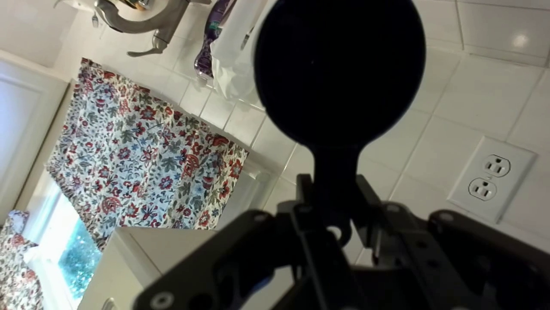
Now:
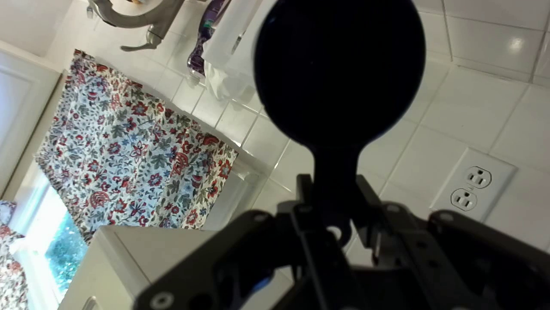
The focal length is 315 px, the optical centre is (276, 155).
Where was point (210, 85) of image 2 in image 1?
[219, 84]
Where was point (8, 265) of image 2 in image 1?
[23, 274]
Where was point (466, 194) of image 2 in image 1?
[485, 184]
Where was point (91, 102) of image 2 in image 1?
[99, 109]
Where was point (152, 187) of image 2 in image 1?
[163, 191]
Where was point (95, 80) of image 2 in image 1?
[103, 87]
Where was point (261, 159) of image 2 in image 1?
[271, 158]
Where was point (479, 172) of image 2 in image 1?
[497, 160]
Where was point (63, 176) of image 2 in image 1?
[74, 183]
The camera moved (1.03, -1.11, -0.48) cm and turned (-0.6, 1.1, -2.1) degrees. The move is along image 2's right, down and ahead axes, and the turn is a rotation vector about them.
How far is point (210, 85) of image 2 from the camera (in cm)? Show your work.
Same point in image 1: (219, 84)
Lens distortion: small
Without the rotation = (219, 84) rotated by (0.6, -1.1, 2.1) degrees = (215, 78)
Disparity in y = 78 - 85 = -7 px, too small to triangulate
Depth ≈ 61.6 cm
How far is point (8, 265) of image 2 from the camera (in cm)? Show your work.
Same point in image 1: (23, 274)
Lens distortion: small
Without the rotation = (23, 274) rotated by (0.6, -1.1, 2.1) degrees = (10, 263)
Disparity in x = 10 - 8 = 2 px, too small to triangulate
Depth ≈ 118.3 cm
